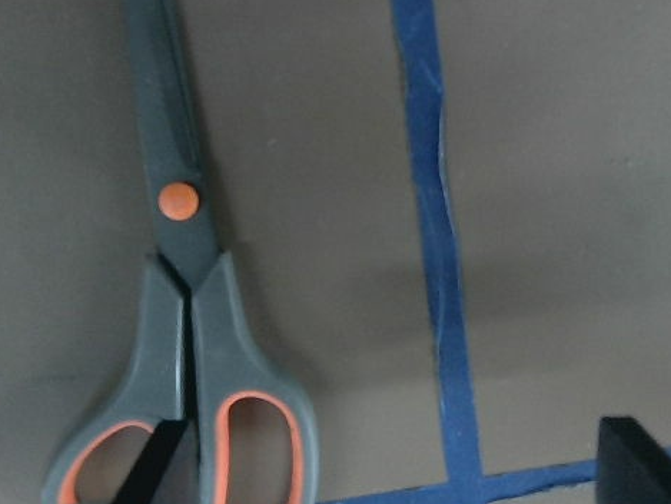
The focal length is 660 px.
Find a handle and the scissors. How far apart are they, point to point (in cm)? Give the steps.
Handle: at (236, 372), depth ≈ 18.6 cm
Scissors: at (198, 362), depth ≈ 18.6 cm
Gap across the image ≈ 1.1 cm
Depth gap = 18.6 - 18.6 = 0.0 cm
Total distance = sqrt(gap across the image^2 + depth gap^2) = sqrt(1.1^2 + 0.0^2) = 1.1 cm
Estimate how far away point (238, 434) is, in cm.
19.9
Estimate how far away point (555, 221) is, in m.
0.19
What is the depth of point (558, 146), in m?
0.18
